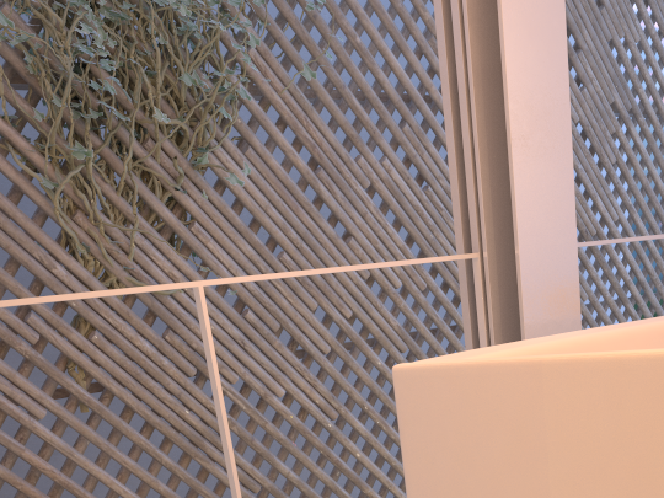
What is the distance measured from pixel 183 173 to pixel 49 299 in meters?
1.81

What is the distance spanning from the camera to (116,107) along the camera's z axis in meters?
3.38

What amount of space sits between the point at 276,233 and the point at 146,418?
76 centimetres

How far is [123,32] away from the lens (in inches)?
131

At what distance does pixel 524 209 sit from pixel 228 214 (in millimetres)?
1683

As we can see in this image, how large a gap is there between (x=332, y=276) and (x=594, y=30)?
180cm

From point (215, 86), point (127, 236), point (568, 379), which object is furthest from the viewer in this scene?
point (215, 86)

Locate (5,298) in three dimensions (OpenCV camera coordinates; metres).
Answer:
(-1.29, 0.20, 4.43)

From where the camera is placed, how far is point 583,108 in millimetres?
4754

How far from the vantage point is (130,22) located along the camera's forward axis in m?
3.35

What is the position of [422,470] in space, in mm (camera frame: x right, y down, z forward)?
(115, 265, 1346)

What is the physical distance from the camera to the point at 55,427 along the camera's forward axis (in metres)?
3.03

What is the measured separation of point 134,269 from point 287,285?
22.0 inches

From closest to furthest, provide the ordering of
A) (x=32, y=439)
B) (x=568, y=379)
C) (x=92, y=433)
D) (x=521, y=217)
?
1. (x=568, y=379)
2. (x=521, y=217)
3. (x=92, y=433)
4. (x=32, y=439)

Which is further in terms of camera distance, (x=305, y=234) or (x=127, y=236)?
(x=305, y=234)

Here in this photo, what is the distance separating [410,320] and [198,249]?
92 centimetres

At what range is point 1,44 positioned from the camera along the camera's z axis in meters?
3.07

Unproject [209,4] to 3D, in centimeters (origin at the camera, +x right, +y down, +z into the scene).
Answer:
(-33, -61, 343)

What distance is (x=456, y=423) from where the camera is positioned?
4.22 ft

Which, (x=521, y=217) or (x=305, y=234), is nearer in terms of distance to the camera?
(x=521, y=217)

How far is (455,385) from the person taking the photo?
1286 millimetres

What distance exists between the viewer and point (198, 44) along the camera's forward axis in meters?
3.44
